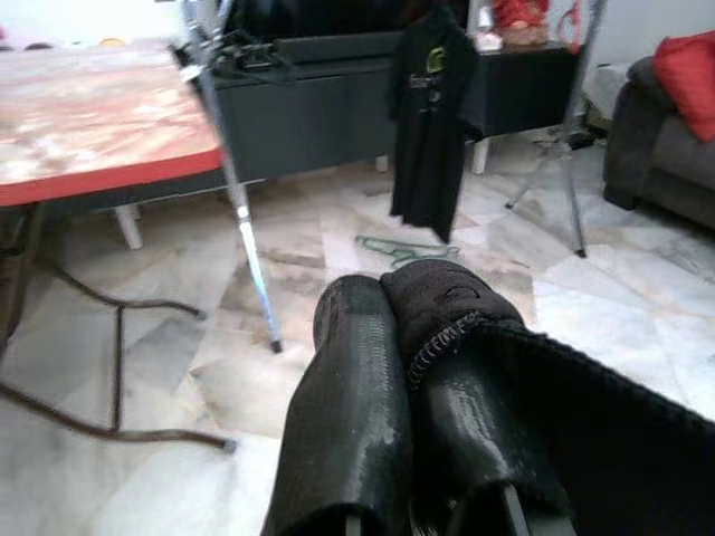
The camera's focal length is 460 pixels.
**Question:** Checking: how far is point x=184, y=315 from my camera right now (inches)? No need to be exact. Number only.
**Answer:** 51

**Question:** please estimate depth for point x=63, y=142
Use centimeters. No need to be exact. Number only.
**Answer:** 43

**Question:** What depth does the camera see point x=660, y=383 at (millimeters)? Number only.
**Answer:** 1075

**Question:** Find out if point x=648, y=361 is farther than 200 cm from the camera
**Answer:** No.

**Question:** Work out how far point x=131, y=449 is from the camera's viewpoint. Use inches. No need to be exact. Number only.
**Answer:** 37

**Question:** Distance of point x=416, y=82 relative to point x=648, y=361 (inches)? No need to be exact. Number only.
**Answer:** 37

